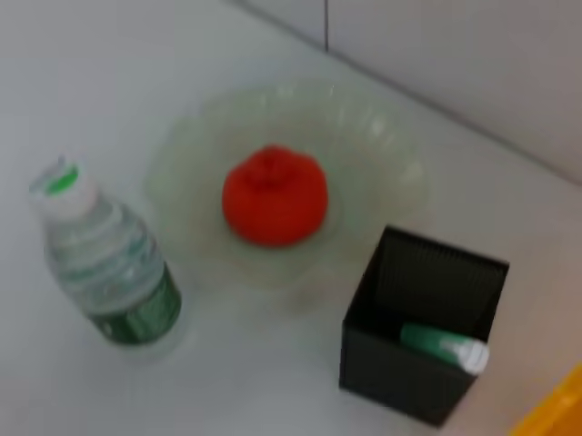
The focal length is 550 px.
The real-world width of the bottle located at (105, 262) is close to 6 cm.
